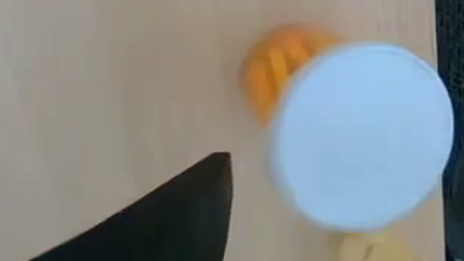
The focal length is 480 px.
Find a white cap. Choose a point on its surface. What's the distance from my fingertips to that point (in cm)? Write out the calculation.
Where the fingertips would meet: at (342, 168), depth: about 10.9 cm
White cap: at (364, 121), depth: about 10.7 cm
Ahead = object depth - fingertip depth = 10.7 - 10.9 = -0.2 cm
Right of the fingertips: about 0.5 cm
Down from the fingertips: about -1.1 cm
Total distance = sqrt(ahead^2 + right^2 + down^2) = sqrt((-0.2)^2 + 0.5^2 + (-1.1)^2) = 1.2 cm
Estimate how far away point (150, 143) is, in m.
0.16
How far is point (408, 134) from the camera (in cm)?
11.0
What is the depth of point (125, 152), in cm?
16.0
